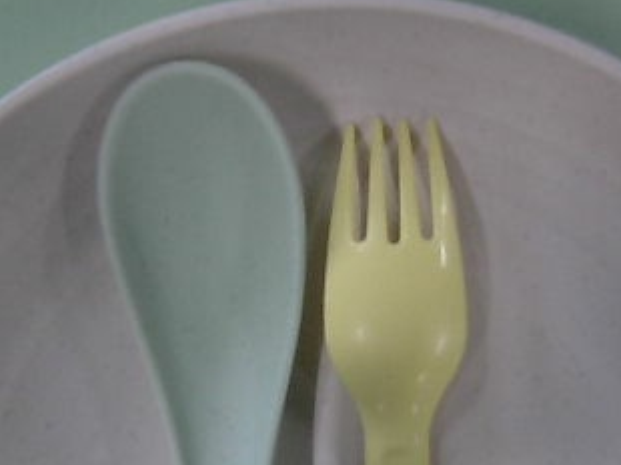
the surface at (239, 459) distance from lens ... 0.177 m
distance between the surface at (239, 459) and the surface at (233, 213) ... 0.048 m
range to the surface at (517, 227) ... 0.173 m
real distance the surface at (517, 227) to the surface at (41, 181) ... 0.087 m
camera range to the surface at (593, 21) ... 0.177 m
